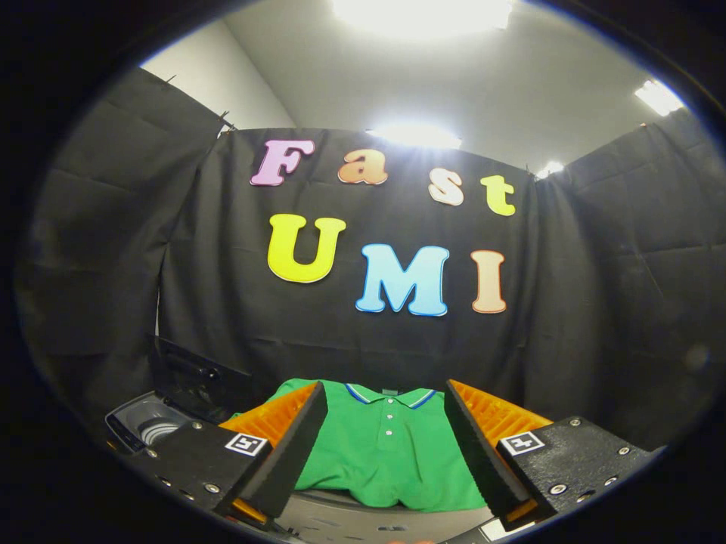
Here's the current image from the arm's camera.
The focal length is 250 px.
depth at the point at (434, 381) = 84.5 centimeters
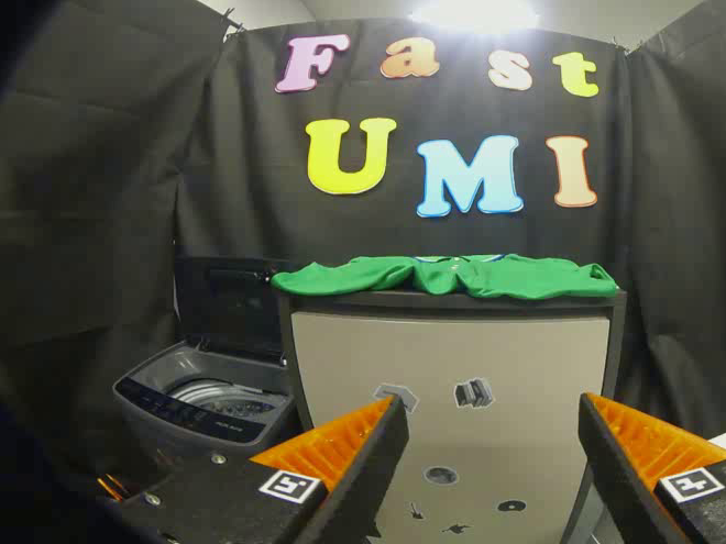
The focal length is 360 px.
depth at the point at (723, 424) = 49.5 centimeters
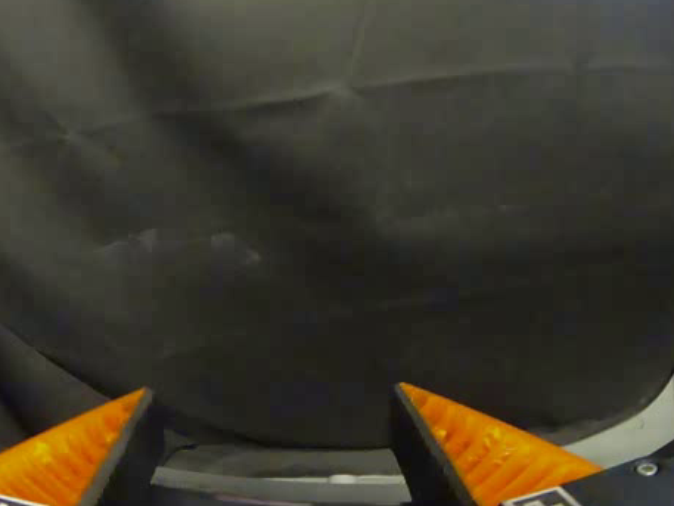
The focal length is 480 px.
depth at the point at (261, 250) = 65.3 centimeters
